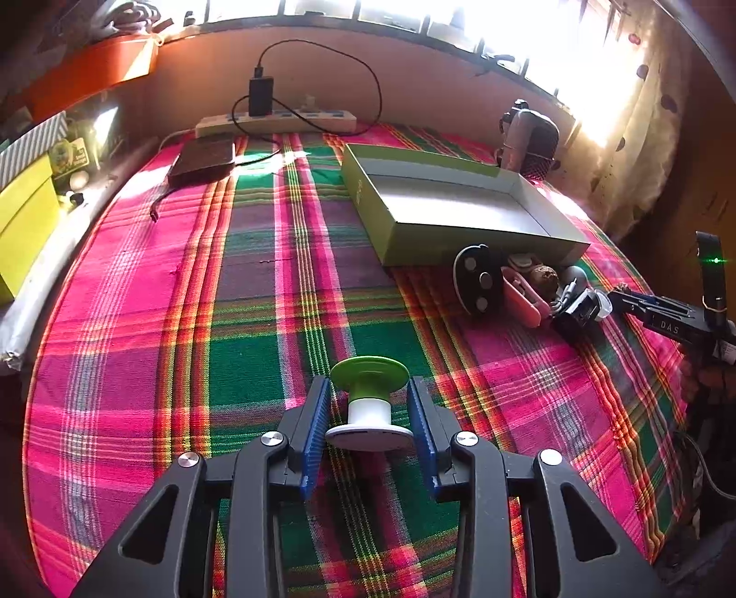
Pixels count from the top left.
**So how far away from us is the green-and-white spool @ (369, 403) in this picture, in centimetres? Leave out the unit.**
10.4

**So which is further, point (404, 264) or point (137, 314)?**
point (404, 264)

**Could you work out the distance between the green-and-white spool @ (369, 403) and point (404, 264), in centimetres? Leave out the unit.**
11.2

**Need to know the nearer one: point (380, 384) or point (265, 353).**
point (380, 384)

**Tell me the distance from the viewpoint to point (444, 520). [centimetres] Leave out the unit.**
9.6

